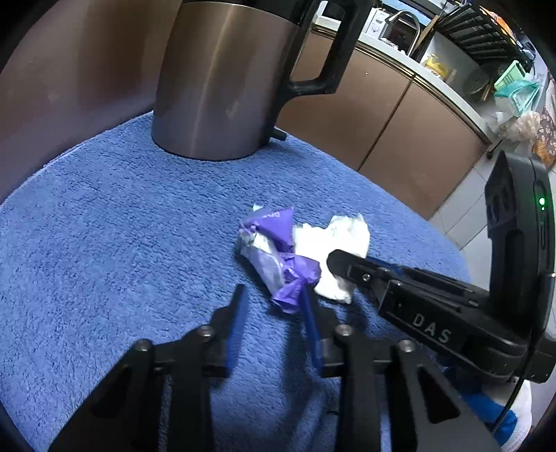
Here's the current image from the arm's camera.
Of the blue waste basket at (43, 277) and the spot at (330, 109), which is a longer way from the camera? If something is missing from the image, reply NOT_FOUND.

NOT_FOUND

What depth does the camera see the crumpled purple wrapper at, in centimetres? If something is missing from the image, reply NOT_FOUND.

12.9

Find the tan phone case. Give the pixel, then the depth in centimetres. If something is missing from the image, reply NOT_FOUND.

NOT_FOUND

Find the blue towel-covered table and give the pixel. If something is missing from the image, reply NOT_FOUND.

(104, 243)

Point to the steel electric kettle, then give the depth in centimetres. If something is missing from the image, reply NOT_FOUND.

(226, 77), 15.0 cm

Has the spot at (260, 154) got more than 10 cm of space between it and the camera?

Yep

